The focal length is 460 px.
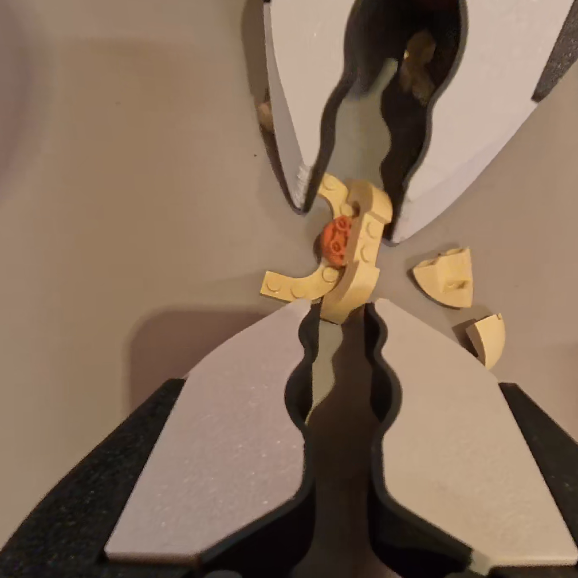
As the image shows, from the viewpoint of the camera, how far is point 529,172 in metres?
0.168

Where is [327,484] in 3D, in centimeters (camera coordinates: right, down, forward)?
(1.2, 5.9, 13.3)

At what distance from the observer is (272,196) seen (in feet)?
0.537

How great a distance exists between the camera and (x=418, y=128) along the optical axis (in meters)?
0.173

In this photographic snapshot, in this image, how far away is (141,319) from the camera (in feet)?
0.489

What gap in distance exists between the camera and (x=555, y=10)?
0.112 meters

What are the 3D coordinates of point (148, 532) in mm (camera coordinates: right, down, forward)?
(-19, 35, 65)

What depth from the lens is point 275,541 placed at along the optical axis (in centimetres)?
6.7

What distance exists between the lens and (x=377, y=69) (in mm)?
181

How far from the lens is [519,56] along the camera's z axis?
0.384ft

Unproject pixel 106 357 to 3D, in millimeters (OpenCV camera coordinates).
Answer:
(-53, 22, 145)

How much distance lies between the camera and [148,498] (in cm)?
7.0

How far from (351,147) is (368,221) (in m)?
0.042
